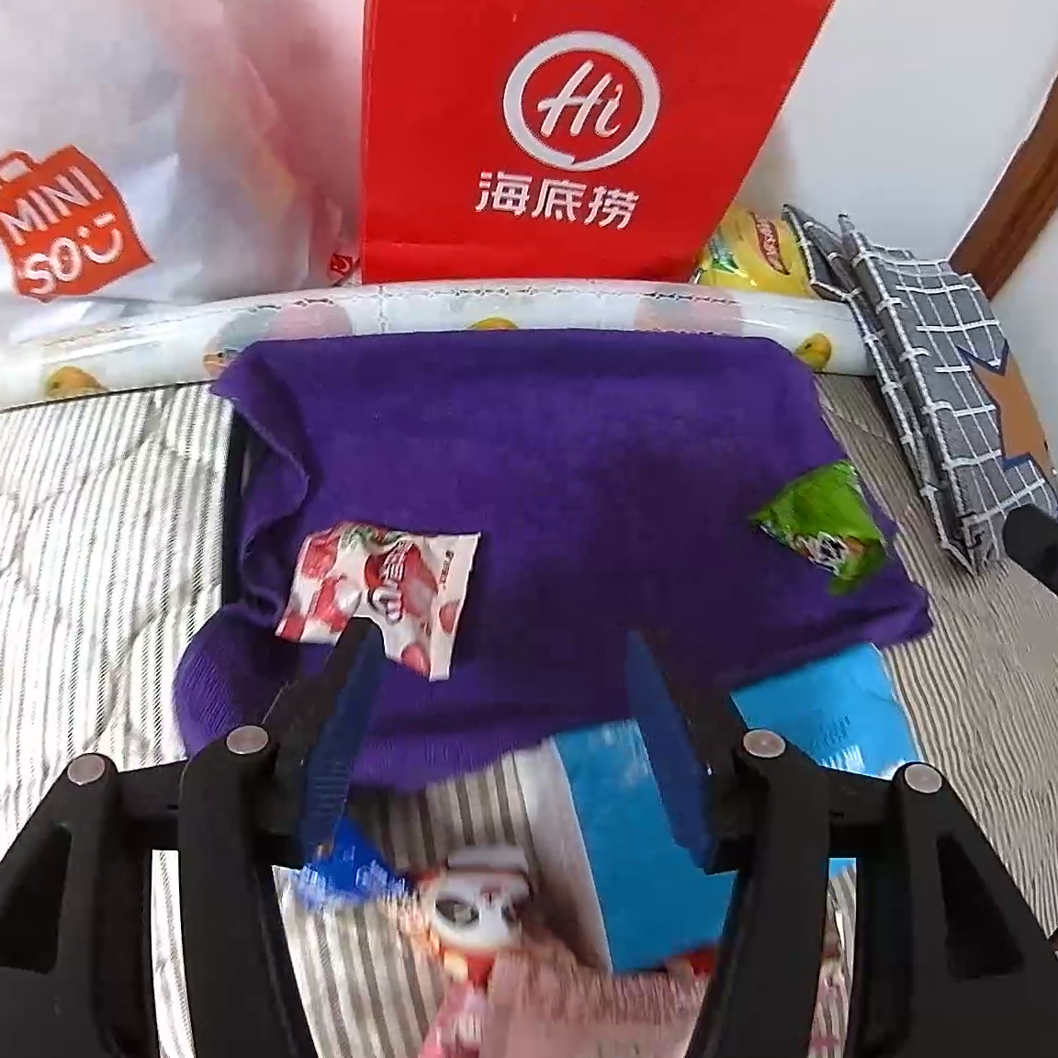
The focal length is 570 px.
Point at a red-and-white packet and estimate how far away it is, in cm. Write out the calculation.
Location: (404, 583)
Edges: (295, 572), (461, 608)
Size in pixels = sqrt((461 - 295)^2 + (608 - 572)^2) = 170 px
Real size ≈ 7.0 cm
Distance from the camera = focal length * real size / size in pixels = 570 * 7.0 / 170 = 23.5 cm
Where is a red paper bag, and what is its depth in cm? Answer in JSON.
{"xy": [578, 77], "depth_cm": 23.2}
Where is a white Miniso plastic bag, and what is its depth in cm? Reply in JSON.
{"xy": [83, 160], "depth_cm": 17.3}
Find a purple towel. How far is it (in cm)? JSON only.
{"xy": [613, 467], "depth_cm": 30.1}
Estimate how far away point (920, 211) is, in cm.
44.3
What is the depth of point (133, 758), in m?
0.180
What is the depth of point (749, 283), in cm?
38.4
